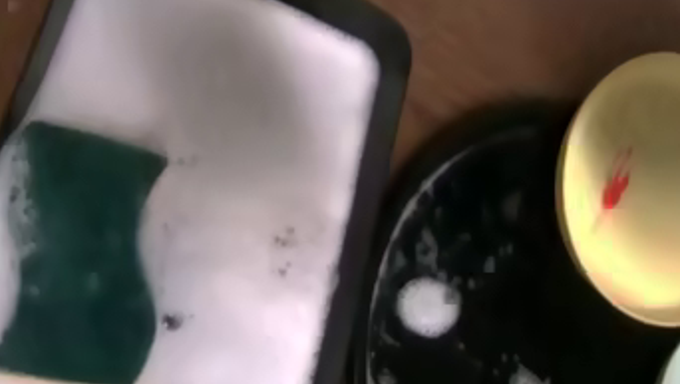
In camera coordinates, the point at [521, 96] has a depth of 18.2 in.
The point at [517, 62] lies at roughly 18.4 in from the camera.
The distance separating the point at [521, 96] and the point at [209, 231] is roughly 9.7 in.
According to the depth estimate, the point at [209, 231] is 13.2 in from the camera.
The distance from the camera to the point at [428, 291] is 15.3 in.
